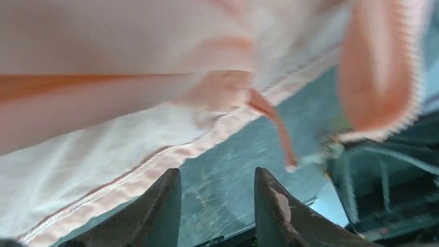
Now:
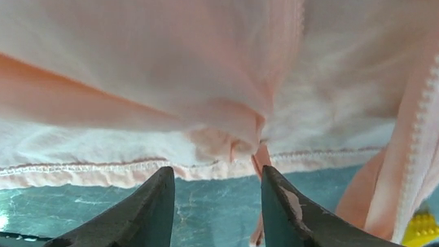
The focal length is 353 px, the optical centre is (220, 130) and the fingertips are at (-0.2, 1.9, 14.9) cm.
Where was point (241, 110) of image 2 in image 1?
[225, 46]
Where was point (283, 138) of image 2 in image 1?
[259, 73]
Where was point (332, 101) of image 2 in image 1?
[285, 13]
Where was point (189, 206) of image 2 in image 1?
[205, 186]
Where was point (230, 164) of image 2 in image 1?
[226, 121]
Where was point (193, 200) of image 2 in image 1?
[206, 178]
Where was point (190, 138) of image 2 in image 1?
[187, 105]
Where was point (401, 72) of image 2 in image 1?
out of view
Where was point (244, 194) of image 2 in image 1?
[246, 148]
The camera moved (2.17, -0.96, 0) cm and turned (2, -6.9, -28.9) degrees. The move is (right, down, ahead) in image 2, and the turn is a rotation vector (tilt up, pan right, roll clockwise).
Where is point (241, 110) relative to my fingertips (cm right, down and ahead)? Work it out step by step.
Same point in image 1: (225, 46)
Lens distortion: small
With the camera's turn undone = (225, 46) rotated by (-2, 6.9, 28.9) degrees = (303, 81)
Shift in x = 303 - 241 = 62 px
Pixels from centre = 303 - 220 = 83 px
Depth = (focal length × move right - pixels from centre × move ahead) / shift = (353 × 2.17 - 83 × 0) / 62 = (766.01 - 0) / 62 = 766.01 / 62 = 12.4 cm
Right of the camera = (x - centre x) × depth / focal length = (241 - 220) × 12.4 / 353 = 0.7 cm
Down from the camera = (y - centre y) × depth / focal length = (110 - 130) × 12.4 / 353 = -0.7 cm
Offset = (right, down, depth) - fingertips = (0.7, -0.7, 12.4) - (-0.2, 1.9, 14.9) = (0.9, -2.6, -2.5) cm
Would closing now pinch that exact spot? no
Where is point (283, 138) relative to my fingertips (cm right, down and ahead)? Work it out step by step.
Same point in image 1: (259, 73)
Lens distortion: small
With the camera's turn undone = (259, 73) rotated by (-2, 6.9, 28.9) degrees = (321, 121)
Shift in x = 321 - 283 = 38 px
Pixels from centre = 321 - 220 = 101 px
Depth = (focal length × move right - pixels from centre × move ahead) / shift = (353 × 2.17 - 101 × 0) / 38 = (766.01 - 0) / 38 = 766.01 / 38 = 20.2 cm
Right of the camera = (x - centre x) × depth / focal length = (283 - 220) × 20.2 / 353 = 3.6 cm
Down from the camera = (y - centre y) × depth / focal length = (138 - 130) × 20.2 / 353 = 0.5 cm
Offset = (right, down, depth) - fingertips = (3.6, 0.5, 20.2) - (-0.2, 1.9, 14.9) = (3.8, -1.4, 5.3) cm
Would closing now pinch that exact spot? no
